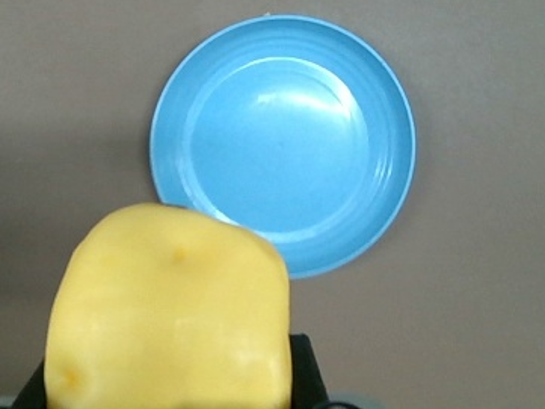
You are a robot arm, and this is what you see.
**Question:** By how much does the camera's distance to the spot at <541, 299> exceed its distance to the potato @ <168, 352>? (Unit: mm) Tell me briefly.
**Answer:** Around 364mm deeper.

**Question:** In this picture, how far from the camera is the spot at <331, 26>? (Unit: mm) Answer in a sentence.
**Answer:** It's 417mm away.

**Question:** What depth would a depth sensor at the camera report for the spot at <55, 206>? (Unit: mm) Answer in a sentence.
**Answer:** That's 458mm.

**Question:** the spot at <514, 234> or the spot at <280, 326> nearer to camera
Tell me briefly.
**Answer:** The spot at <280, 326>, I think.

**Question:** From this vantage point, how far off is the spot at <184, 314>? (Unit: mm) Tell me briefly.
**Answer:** About 126mm.

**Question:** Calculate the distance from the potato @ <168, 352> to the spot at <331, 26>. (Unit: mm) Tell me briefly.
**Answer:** Around 340mm, point to point.

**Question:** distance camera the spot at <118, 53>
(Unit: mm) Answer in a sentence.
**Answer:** I'd estimate 440mm.

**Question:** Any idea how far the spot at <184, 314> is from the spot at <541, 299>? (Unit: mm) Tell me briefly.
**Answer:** Just about 431mm.

